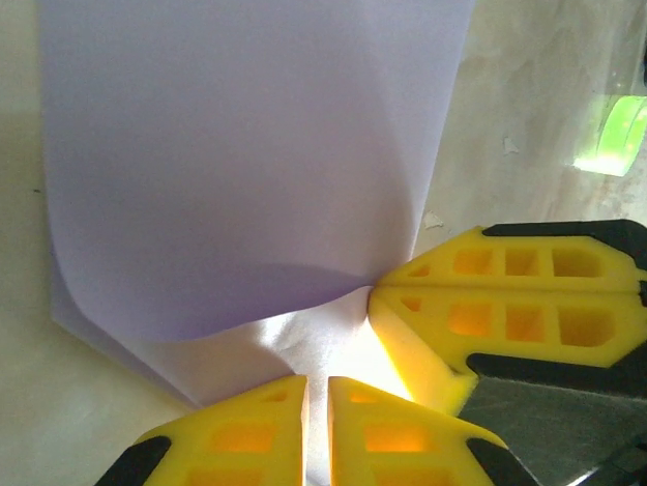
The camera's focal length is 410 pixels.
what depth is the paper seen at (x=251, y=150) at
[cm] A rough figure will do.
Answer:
Maybe 8cm.
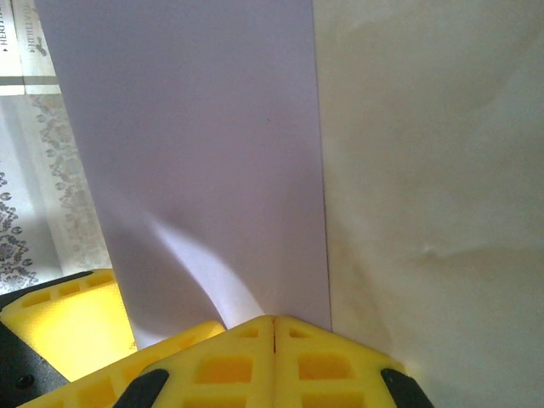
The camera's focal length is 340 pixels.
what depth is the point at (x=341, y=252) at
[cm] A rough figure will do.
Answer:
Maybe 7cm.
